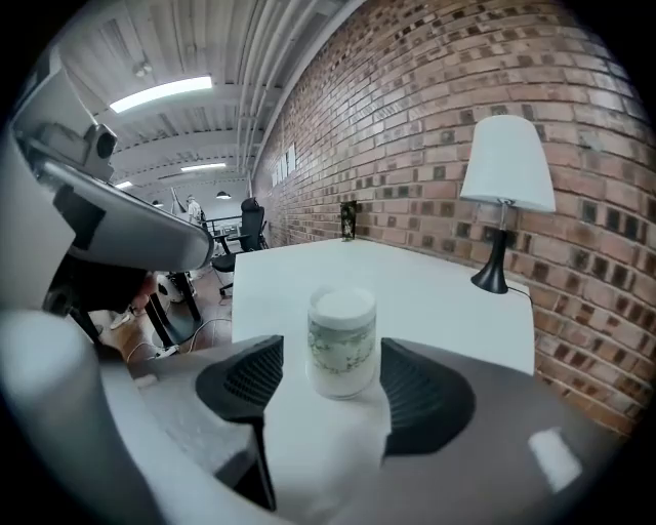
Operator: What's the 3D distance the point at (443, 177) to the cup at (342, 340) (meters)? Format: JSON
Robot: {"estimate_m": 0.581}
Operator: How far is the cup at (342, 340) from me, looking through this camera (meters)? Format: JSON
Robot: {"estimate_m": 0.102}
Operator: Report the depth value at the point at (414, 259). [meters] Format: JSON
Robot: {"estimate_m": 0.482}
